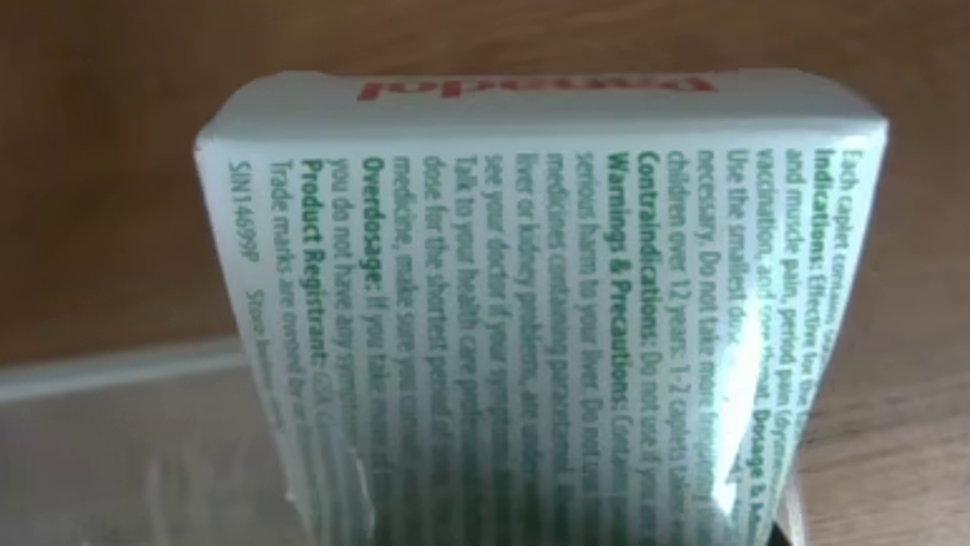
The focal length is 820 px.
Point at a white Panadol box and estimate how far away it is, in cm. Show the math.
Position in the image: (544, 255)
Edges: (258, 383), (819, 380)
Span in pixels = √((819 − 258)² + (383 − 380)²) = 561 px
Actual span ≈ 4.3 cm
Distance from the camera = focal length × actual span ÷ span in pixels = 820 × 4.3 ÷ 561 = 6.3 cm
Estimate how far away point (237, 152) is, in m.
0.057
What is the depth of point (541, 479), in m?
0.065
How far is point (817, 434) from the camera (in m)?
0.299
